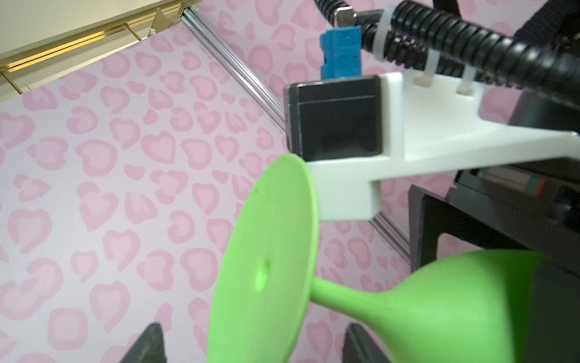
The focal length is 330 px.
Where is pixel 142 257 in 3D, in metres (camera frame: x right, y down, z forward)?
(-0.250, 0.117, 0.546)

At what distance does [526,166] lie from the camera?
0.397ft

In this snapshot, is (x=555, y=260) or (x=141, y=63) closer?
(x=555, y=260)

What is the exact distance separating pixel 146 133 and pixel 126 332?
0.337m

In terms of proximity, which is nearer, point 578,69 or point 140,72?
point 578,69

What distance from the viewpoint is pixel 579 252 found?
9.7cm

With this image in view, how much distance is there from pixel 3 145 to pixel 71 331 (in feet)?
0.975

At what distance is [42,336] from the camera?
0.430 meters

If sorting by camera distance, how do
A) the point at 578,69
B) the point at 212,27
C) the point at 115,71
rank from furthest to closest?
the point at 212,27 → the point at 115,71 → the point at 578,69

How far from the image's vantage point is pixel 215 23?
807 mm

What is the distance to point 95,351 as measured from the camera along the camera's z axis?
46.0 cm

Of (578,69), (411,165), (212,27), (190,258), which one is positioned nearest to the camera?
(578,69)

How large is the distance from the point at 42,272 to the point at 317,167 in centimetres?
52.3

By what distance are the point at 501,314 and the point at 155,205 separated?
57.4 centimetres

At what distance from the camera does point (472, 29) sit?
0.296ft

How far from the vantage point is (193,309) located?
1.834ft

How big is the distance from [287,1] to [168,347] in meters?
0.665

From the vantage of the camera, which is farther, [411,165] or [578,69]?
[411,165]

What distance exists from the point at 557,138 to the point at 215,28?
0.838 meters

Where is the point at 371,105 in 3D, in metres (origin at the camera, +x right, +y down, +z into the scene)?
(0.025, -0.022, 0.105)

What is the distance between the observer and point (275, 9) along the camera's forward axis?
728 mm

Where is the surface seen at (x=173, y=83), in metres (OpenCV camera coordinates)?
(-0.272, -0.211, 0.722)

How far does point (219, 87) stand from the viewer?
31.35 inches
